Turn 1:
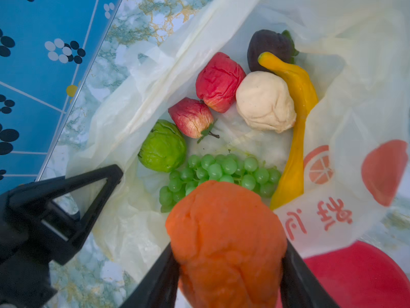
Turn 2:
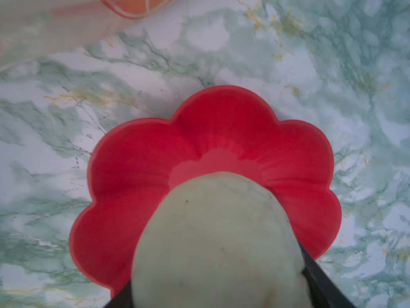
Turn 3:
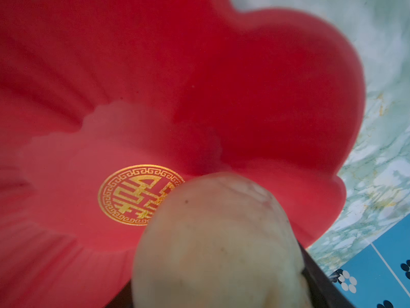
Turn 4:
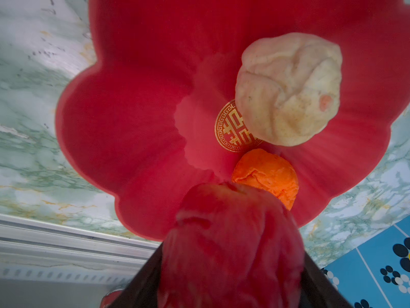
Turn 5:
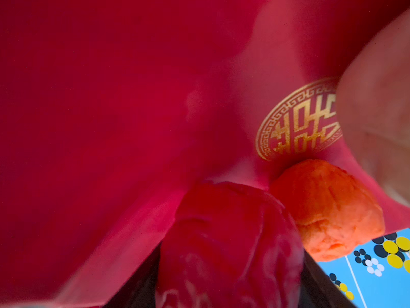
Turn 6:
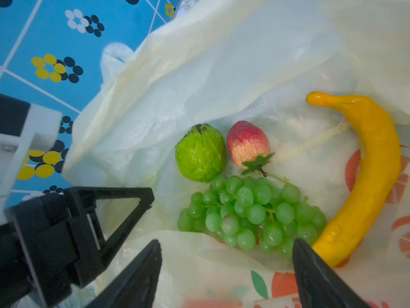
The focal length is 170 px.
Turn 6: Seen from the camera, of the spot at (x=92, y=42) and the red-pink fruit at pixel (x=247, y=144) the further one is the spot at (x=92, y=42).
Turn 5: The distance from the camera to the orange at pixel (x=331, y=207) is 3.5 in.
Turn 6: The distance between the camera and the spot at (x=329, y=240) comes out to 5.8 in.
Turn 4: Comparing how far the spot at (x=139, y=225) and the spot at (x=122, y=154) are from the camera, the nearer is the spot at (x=122, y=154).
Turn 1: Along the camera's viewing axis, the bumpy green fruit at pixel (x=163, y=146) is 9.4 in out.
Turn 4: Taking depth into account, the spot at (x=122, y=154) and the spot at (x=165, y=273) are 3.6 in apart.
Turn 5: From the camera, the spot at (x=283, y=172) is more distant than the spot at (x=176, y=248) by 1.7 in.
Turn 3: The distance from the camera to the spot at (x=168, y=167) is 4.8 in.
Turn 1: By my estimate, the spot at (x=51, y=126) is 17.4 in from the camera.
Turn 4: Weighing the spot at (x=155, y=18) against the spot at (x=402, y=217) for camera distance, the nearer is the spot at (x=155, y=18).
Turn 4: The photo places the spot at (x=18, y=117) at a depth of 5.6 in.
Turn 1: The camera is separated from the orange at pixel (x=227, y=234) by 3.0 in.
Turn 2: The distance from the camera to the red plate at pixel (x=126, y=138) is 5.5 in.
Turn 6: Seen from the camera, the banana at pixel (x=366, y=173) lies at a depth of 5.8 in.
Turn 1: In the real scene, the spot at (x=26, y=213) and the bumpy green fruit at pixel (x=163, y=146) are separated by 5.2 in, point to point.
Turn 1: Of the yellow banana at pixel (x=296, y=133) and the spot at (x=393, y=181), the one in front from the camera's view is the spot at (x=393, y=181).
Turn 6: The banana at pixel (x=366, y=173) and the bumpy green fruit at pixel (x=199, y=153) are 6.7 in apart.
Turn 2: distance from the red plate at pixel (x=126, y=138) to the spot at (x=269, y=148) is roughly 5.3 in
